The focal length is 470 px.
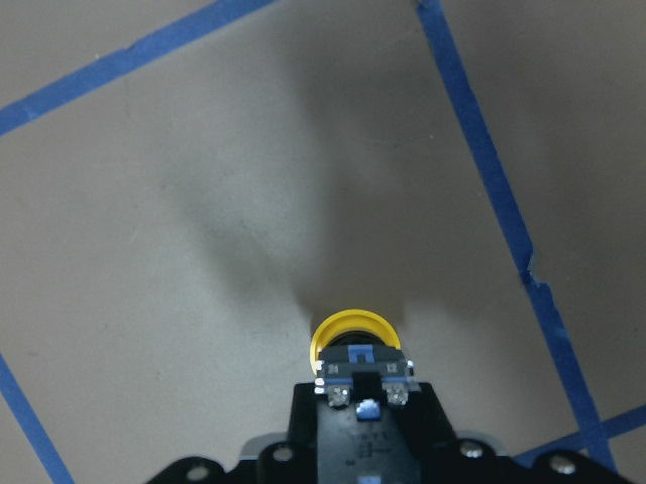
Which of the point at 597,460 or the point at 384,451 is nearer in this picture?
the point at 384,451

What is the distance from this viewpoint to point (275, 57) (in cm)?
19.7

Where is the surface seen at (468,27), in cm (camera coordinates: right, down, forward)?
(5.9, -9.0, 19.4)

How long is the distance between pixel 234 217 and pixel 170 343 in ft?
0.218

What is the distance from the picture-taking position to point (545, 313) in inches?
8.36

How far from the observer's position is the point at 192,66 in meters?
0.198

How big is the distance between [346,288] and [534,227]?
0.287 ft

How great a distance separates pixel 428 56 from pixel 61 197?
171 millimetres

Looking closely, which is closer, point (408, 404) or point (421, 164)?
point (408, 404)

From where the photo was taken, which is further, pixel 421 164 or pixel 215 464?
pixel 421 164

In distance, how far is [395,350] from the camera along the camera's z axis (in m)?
0.160

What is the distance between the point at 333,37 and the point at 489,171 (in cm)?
8.7

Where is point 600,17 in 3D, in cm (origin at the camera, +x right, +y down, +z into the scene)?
(11.4, -9.4, 19.3)

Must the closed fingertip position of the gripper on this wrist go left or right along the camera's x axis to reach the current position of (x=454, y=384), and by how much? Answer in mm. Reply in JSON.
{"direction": "right", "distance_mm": 48}

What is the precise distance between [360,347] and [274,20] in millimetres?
137

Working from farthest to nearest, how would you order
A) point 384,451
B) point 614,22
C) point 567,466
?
point 614,22
point 384,451
point 567,466

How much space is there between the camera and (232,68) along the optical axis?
19.8 centimetres

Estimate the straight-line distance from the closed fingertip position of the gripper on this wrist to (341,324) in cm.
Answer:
4.6

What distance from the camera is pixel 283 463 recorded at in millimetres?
109

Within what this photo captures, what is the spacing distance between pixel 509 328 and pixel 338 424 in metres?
0.114

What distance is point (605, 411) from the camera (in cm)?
21.9

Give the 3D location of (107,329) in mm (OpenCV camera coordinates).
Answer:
(-101, 39, 216)

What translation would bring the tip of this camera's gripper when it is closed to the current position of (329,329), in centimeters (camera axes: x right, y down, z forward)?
(-1.1, -2.1, 3.8)

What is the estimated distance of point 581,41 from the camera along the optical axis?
7.67 inches

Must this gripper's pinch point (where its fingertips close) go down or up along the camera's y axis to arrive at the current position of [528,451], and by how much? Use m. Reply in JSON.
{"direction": "down", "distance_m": 0.041}

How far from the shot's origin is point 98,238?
0.688ft

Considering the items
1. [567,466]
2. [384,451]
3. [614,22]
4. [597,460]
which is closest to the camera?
[567,466]
